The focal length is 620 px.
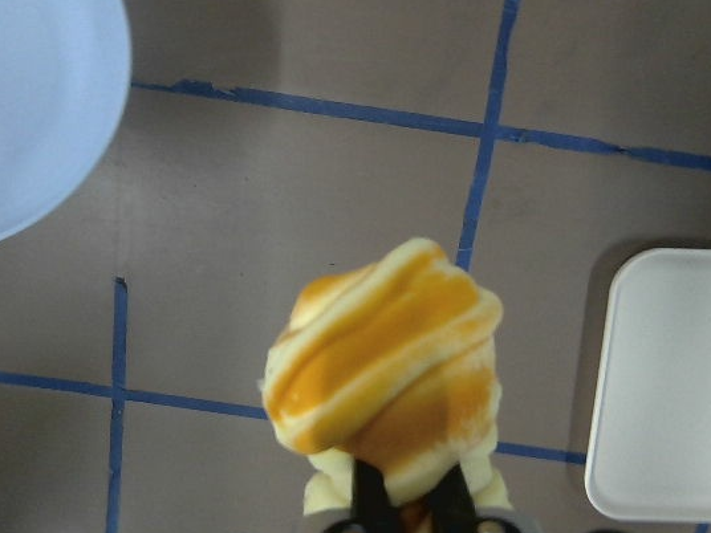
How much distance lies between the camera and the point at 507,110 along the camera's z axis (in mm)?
412

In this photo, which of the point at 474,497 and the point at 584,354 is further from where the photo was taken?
the point at 584,354

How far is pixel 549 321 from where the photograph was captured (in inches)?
17.88

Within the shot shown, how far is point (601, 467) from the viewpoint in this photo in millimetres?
483

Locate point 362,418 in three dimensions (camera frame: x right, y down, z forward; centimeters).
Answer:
(0.2, 3.4, 14.0)

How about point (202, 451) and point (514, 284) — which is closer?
point (514, 284)

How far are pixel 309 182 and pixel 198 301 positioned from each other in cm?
12.3

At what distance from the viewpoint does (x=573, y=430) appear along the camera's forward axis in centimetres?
47.9

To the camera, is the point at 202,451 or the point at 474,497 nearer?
the point at 474,497

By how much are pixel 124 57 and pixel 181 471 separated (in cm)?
31.9

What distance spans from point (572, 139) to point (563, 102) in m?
0.026

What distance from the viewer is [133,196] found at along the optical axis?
0.436 metres

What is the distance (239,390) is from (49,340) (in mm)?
149

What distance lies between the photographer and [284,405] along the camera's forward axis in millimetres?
146

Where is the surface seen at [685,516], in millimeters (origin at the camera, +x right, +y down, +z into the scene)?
(264, 200, 493)

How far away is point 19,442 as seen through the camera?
49.8 cm

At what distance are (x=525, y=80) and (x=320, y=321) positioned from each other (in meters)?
0.315

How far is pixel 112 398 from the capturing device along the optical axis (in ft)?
1.586

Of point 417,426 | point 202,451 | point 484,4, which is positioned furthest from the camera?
point 202,451

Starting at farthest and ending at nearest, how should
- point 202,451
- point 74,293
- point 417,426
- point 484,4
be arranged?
point 202,451
point 74,293
point 484,4
point 417,426

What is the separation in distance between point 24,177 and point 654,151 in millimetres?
430

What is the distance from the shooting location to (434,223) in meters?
0.435

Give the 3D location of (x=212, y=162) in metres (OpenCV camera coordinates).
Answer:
(-0.099, -0.072, 0.428)
